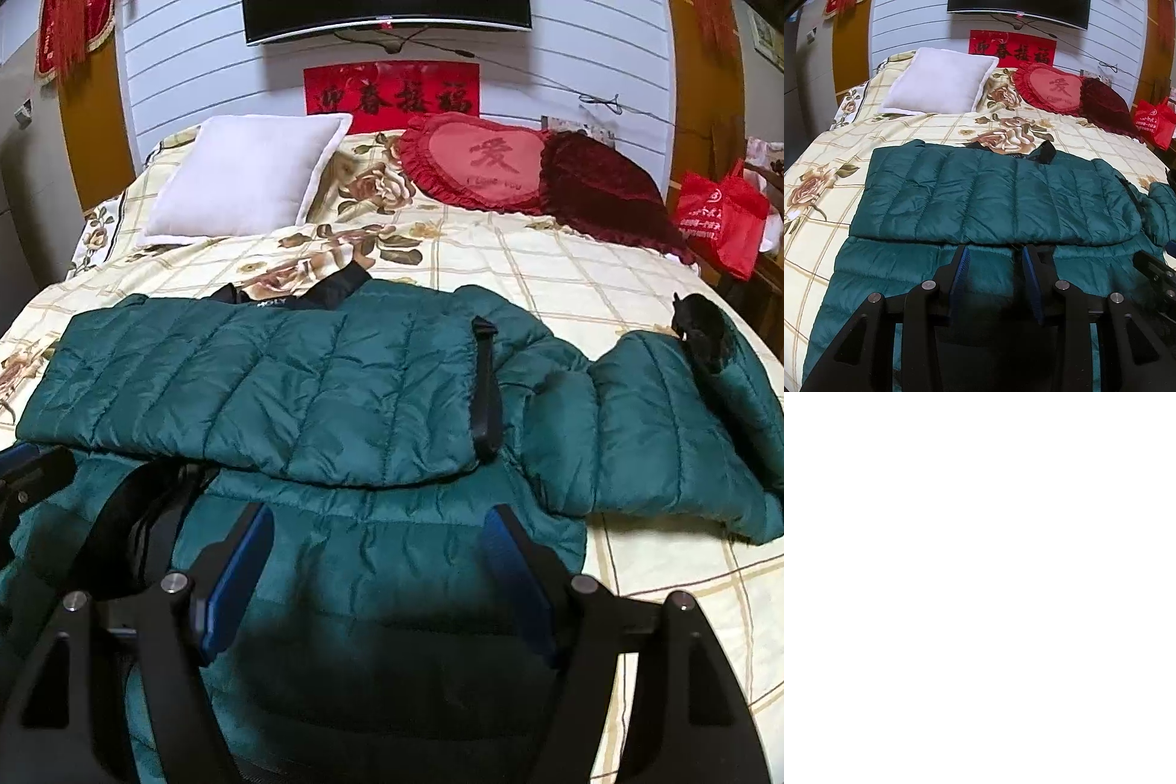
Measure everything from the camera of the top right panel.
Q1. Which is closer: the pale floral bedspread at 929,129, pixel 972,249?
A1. The closer one is pixel 972,249.

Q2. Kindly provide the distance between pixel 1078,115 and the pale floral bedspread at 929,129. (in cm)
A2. It comes to 76.7cm.

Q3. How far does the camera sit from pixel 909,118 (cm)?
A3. Its depth is about 53.1cm.

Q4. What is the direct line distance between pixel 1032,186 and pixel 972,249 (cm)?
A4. I get 10.5cm.

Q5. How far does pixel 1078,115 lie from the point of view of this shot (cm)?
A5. I'd estimate 81.1cm.

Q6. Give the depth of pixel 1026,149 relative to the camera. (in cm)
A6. The depth is 41.0cm.

